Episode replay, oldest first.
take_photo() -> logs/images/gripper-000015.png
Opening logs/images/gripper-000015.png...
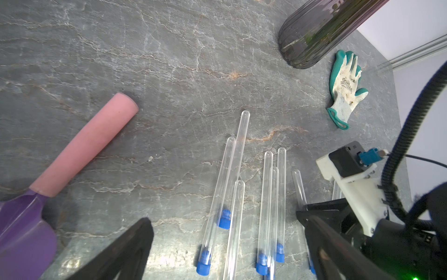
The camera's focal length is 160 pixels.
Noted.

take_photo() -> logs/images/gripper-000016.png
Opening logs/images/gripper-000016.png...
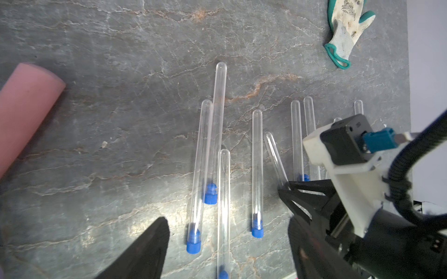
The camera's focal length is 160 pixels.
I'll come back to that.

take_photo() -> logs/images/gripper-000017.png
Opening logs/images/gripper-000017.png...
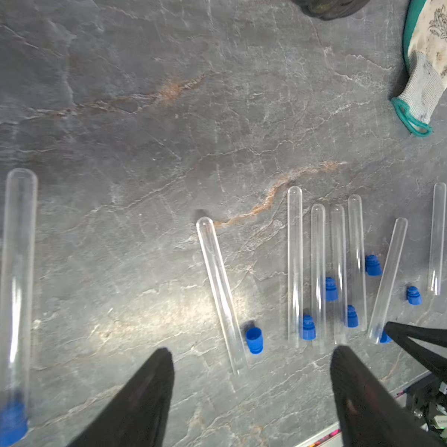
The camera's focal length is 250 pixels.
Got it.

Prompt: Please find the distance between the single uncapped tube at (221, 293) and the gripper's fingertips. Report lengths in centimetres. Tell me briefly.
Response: roughly 11.8 centimetres

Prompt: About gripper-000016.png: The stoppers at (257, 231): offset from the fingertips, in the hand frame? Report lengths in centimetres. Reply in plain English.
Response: To get to the stoppers at (257, 231): 4.1 centimetres to the right, 10.7 centimetres down and 6.9 centimetres forward.

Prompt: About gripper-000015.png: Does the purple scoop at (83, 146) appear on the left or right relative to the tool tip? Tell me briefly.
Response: The purple scoop at (83, 146)? left.

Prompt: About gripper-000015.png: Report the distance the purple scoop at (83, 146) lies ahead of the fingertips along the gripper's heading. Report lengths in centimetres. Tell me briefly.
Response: Estimated 6.0 centimetres.

